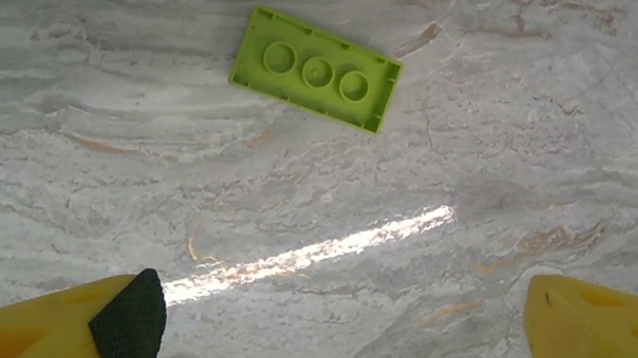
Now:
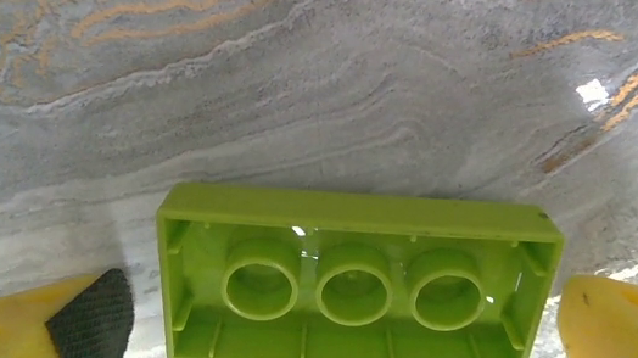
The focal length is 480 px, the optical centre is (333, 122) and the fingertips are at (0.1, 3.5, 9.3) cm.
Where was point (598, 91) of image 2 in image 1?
[419, 28]
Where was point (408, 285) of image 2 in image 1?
[339, 77]
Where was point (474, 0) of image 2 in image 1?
out of view
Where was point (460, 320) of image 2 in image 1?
[358, 99]
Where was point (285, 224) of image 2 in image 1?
[301, 28]
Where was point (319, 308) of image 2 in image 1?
[303, 73]
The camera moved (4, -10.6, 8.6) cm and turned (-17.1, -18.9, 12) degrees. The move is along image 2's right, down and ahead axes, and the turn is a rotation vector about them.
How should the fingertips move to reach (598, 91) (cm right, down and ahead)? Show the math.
In image 1: (419, 28)
Lens distortion: small
Without the rotation = (419, 28) rotated by (17.1, 18.9, -12) degrees = (577, -200)
Parallax in y = -200 − 91 = -291 px
Pixels from centre = -200 − 122 = -322 px
Depth = (focal length × move down − pixels from centre × move ahead) / parallax = (480 × (-10.6) − (-322) × 8.6) / (-291) = (-5088 − (-2769.2)) / (-291) = -2318.8 / (-291) = 8.0 cm
Right of the camera = (x − centre x) × depth / focal length = (598 − 333) × 8.0 / 480 = 4.4 cm
Down from the camera = (y − centre y) × depth / focal length = (91 − 122) × 8.0 / 480 = -0.5 cm
From the fingertips = (right, down, depth) − fingertips = (4.4, -0.5, 8.0) − (0.1, 3.5, 9.3) = (4.3, -4.0, -1.3) cm
Between the fingers? no
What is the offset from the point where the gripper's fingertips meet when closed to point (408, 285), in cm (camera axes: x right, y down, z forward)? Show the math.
In image 1: (339, 77)
Lens distortion: small
Without the rotation = (339, 77) rotated by (17.1, 18.9, -12) degrees = (483, -103)
Parallax in y = -103 − 285 = -388 px
Pixels from centre = -103 − 122 = -225 px
Depth = (focal length × move down − pixels from centre × move ahead) / parallax = (480 × (-10.6) − (-225) × 8.6) / (-388) = (-5088 − (-1935)) / (-388) = -3153 / (-388) = 8.1 cm
Right of the camera = (x − centre x) × depth / focal length = (408 − 333) × 8.1 / 480 = 1.3 cm
Down from the camera = (y − centre y) × depth / focal length = (285 − 122) × 8.1 / 480 = 2.8 cm
From the fingertips = (right, down, depth) − fingertips = (1.3, 2.8, 8.1) − (0.1, 3.5, 9.3) = (1.2, -0.7, -1.2) cm
Between the fingers? maybe
